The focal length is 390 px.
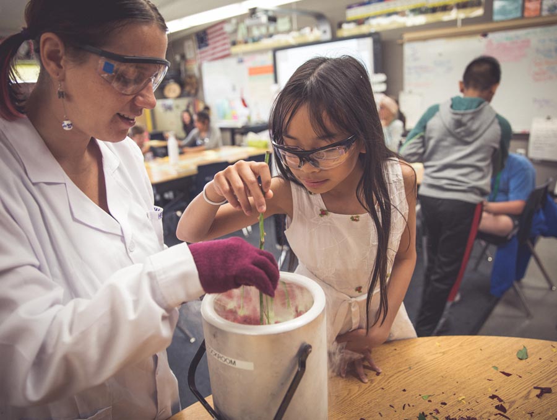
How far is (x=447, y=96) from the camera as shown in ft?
16.2

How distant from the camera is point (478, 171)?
2.72m

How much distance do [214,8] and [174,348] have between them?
3.10m

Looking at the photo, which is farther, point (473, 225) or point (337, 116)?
point (473, 225)

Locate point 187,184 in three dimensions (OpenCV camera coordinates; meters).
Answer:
(-1.04, -0.30, 4.50)

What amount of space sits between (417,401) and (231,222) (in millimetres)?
680

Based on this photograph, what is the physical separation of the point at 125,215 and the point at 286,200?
0.48m

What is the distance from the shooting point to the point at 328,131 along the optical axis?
984 millimetres

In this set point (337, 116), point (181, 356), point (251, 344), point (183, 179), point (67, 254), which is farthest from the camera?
point (183, 179)

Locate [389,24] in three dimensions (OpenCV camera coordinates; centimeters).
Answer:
(149, -249, 526)

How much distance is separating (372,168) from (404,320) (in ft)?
1.60

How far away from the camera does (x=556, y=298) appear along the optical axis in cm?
327

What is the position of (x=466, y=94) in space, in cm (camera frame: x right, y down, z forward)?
(134, -82, 278)

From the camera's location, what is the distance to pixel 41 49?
781mm

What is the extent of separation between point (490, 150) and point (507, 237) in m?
0.81

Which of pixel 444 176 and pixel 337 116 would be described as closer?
pixel 337 116

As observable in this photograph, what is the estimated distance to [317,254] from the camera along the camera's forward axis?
117 cm

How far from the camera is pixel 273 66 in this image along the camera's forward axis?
6.92m

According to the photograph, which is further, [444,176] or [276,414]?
[444,176]

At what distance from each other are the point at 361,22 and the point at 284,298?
572 cm

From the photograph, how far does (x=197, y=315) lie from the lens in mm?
868

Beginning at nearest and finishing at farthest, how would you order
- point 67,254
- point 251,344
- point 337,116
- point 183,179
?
point 251,344 < point 67,254 < point 337,116 < point 183,179

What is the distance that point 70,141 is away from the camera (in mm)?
917
